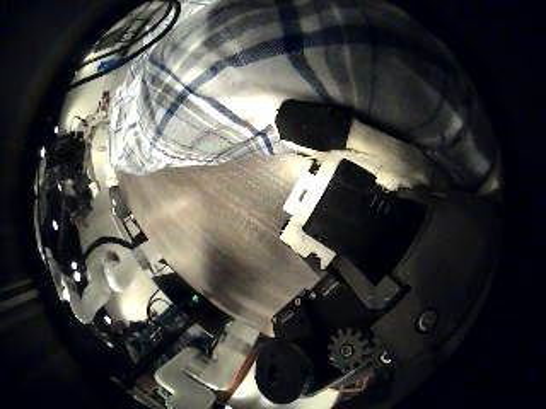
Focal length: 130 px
[INFO] depth at the spot at pixel (183, 205): 5.0 inches
[INFO] the spot at pixel (268, 285)–the spot at pixel (277, 181) distance: 4.4 inches
[INFO] measured distance the spot at pixel (161, 201) to the spot at pixel (159, 195): 0.4 inches
[INFO] camera range to the spot at pixel (267, 263): 4.2 inches
[INFO] lens-to-spot at pixel (268, 285) distance: 4.8 inches
